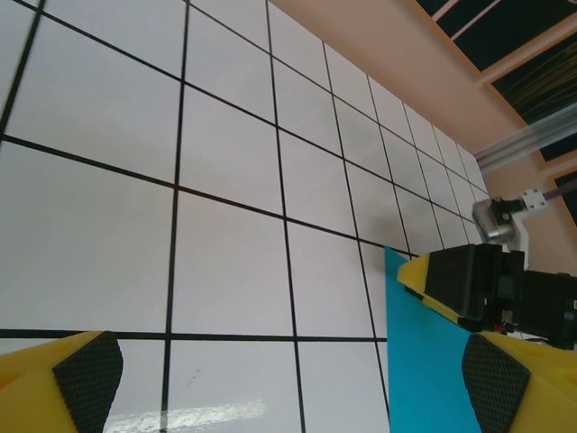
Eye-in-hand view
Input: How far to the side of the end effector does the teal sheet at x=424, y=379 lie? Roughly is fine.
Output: 5 in to the right
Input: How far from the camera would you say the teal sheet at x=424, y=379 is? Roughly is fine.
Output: approximately 14 in
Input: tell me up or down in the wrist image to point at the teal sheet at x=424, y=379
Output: down
